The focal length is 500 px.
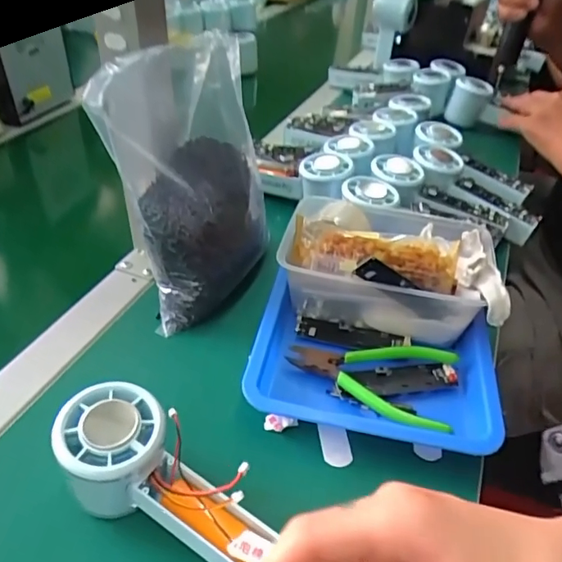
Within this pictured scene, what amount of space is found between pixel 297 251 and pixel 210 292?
0.077 m

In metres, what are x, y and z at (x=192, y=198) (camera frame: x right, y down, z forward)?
(-0.067, -0.062, 0.380)

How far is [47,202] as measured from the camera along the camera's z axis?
2.495 ft

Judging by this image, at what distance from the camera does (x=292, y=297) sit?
1.392ft

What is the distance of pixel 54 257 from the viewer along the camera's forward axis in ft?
2.670

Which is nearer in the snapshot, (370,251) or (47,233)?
(370,251)

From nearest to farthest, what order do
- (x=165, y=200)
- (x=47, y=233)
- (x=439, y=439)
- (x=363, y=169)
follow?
(x=439, y=439) < (x=165, y=200) < (x=363, y=169) < (x=47, y=233)

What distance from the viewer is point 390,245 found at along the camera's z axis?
1.243ft

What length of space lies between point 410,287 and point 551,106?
487mm

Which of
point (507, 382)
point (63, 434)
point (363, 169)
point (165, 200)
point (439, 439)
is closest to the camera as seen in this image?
point (63, 434)

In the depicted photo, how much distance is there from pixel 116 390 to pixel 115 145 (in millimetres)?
171

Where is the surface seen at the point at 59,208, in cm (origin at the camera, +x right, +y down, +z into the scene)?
(-34.0, -11.1, 76.9)

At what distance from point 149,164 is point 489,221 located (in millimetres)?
342

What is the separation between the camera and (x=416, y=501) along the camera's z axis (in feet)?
0.663

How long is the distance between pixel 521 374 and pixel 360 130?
0.367 meters

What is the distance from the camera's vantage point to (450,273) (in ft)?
1.252

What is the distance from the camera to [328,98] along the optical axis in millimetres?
913

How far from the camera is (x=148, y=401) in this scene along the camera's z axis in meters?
0.289

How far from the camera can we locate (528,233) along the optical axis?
520mm

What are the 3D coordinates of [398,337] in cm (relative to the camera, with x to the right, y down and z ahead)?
(9.6, 4.6, 40.8)

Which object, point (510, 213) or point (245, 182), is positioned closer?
point (245, 182)

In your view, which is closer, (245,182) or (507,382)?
(245,182)

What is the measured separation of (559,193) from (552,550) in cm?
73.8
